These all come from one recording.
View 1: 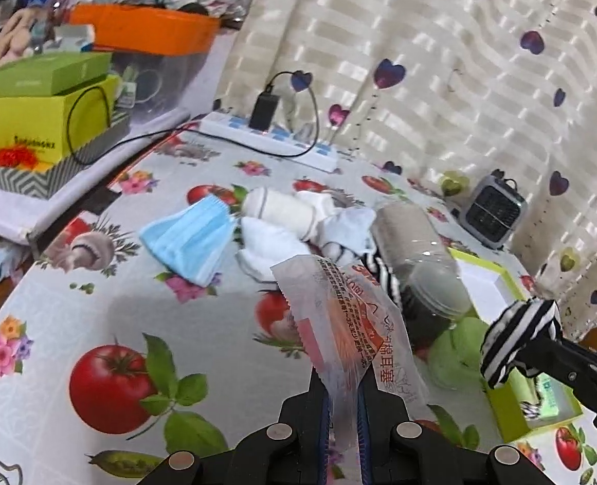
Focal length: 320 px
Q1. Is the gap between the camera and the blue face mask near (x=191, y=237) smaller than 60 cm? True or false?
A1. True

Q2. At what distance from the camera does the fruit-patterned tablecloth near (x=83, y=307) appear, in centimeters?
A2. 21.1

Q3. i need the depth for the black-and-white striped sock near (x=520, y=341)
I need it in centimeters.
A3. 13.2

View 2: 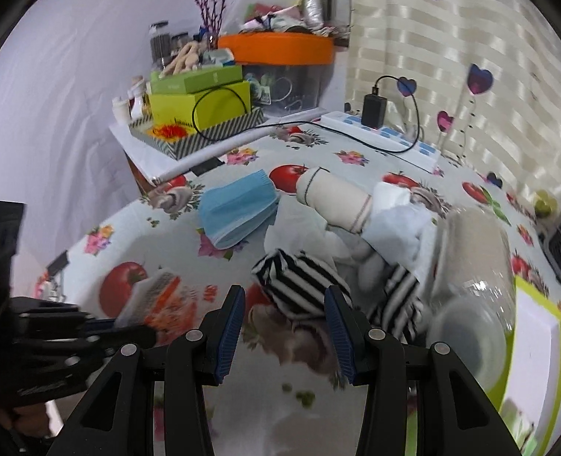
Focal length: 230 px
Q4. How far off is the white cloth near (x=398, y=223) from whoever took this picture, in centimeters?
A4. 16.3

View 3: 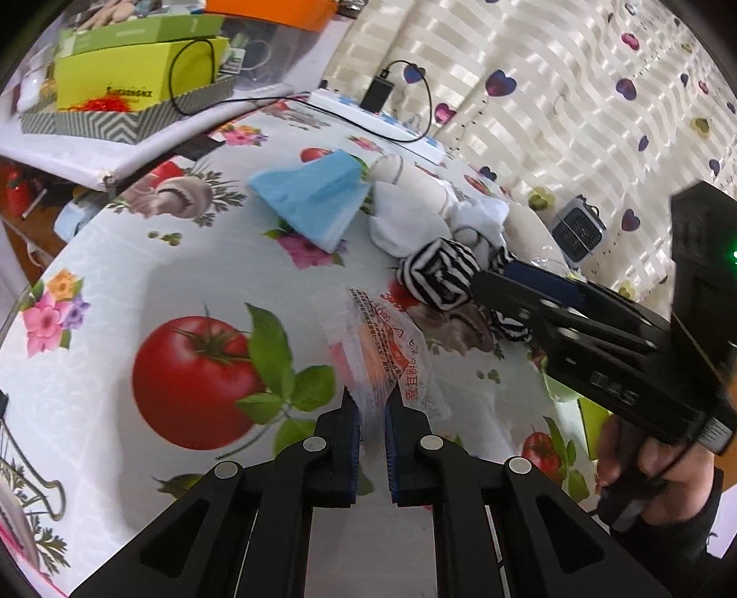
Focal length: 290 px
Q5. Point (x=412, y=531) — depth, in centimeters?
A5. 10.8

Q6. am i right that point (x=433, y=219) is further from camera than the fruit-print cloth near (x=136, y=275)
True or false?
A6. True

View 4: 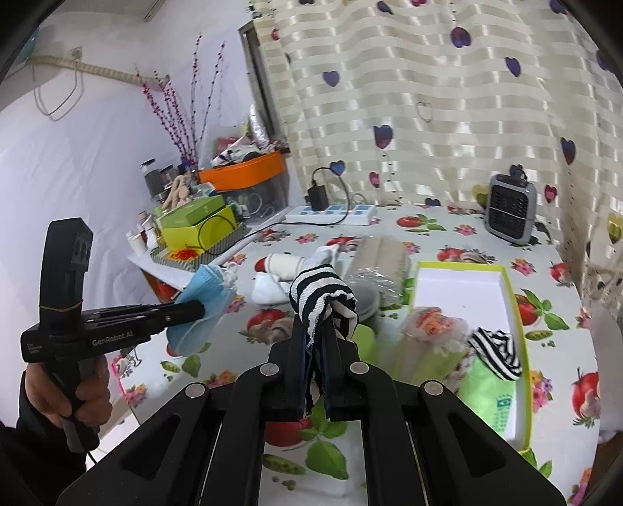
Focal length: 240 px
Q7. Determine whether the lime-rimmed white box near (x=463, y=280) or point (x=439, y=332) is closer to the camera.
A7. point (x=439, y=332)

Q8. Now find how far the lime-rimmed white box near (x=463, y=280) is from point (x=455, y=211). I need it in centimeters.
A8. 30.6

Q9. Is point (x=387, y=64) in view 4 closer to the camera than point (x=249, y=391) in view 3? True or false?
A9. False

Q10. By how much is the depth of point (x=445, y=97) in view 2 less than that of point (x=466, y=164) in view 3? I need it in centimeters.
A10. 25.4

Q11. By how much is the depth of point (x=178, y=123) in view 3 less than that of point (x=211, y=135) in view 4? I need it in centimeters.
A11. 45.3

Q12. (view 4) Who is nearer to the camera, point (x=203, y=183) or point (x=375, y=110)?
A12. point (x=375, y=110)

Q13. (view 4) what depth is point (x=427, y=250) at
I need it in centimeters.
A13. 43.3

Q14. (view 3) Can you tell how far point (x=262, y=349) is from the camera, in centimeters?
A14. 13.7

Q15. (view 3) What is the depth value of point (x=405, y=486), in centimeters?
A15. 6.4

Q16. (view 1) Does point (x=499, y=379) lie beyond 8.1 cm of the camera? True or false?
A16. True

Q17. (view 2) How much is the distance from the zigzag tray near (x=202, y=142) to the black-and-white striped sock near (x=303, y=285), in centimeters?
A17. 34.9

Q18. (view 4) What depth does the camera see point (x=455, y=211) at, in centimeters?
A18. 54.3

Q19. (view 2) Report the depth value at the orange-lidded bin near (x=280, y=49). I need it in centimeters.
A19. 36.8

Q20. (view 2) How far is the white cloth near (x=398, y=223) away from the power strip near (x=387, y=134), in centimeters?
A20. 30.9

